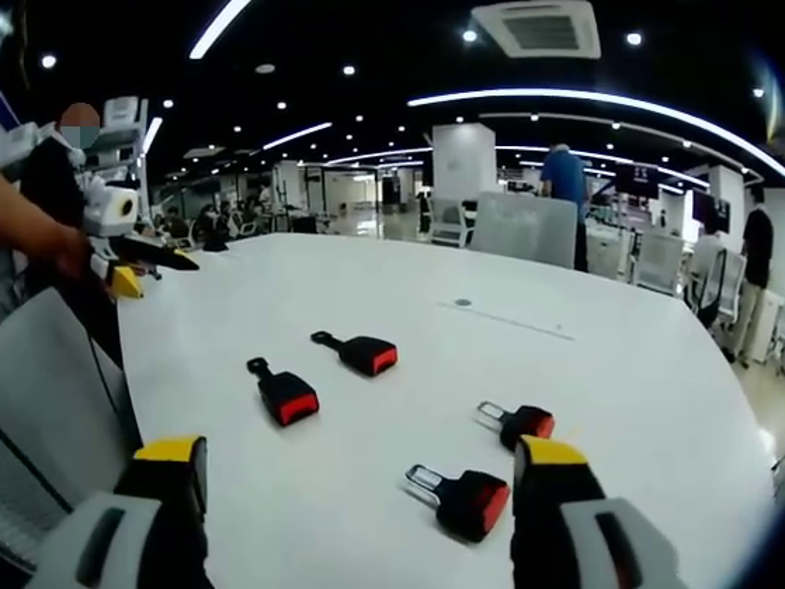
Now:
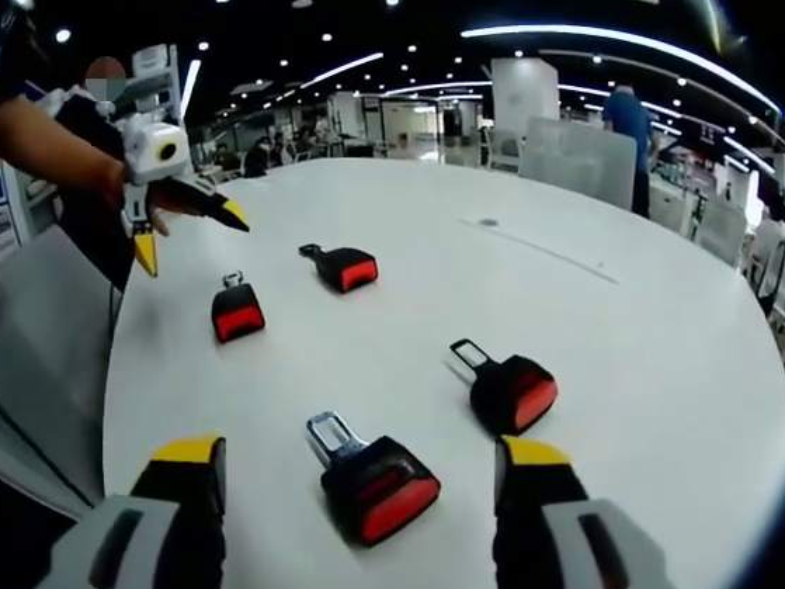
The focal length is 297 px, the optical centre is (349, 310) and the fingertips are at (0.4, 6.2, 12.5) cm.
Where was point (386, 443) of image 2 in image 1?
[471, 474]
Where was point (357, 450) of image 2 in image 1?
[451, 485]
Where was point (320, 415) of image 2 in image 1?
[412, 468]
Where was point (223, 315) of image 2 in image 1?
[285, 404]
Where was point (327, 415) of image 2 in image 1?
[417, 467]
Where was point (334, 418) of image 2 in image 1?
[423, 467]
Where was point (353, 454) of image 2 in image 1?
[451, 487]
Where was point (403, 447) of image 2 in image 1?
[483, 474]
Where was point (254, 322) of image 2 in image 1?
[311, 407]
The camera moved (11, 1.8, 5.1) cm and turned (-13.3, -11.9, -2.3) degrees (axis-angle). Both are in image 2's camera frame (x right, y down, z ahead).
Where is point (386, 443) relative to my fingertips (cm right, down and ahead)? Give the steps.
In image 1: (471, 474)
Lens distortion: too large to triangulate
Estimated depth: about 13.9 cm
Right of the camera: about 1.9 cm
Down from the camera: about 6.7 cm
Offset = (right, down, depth) - fingertips = (1.9, 6.7, 13.9) - (0.4, 6.2, 12.5) = (1.5, 0.5, 1.4) cm
Between the fingers? maybe
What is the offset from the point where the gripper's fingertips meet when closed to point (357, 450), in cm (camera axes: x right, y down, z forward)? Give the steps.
In image 1: (451, 485)
Lens distortion: too large to triangulate
Estimated depth: about 14.8 cm
Right of the camera: about 0.4 cm
Down from the camera: about 7.5 cm
Offset = (right, down, depth) - fingertips = (0.4, 7.5, 14.8) - (0.4, 6.2, 12.5) = (0.0, 1.3, 2.3) cm
Between the fingers? no
